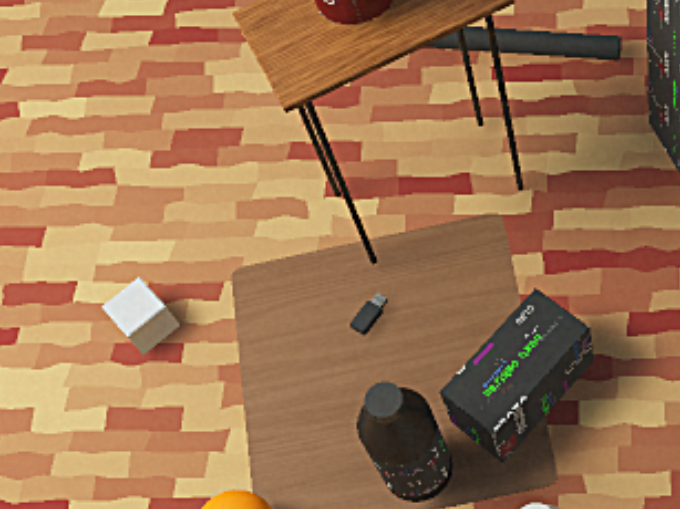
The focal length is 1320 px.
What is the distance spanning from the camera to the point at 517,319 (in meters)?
1.133

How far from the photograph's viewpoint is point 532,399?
111.2 centimetres

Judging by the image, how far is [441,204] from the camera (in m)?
1.292

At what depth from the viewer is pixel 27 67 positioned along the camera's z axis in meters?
1.488

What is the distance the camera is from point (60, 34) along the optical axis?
150.1 centimetres

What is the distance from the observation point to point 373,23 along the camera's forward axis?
1.050m

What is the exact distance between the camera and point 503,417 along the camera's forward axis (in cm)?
109.3

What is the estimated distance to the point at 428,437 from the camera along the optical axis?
3.474 ft
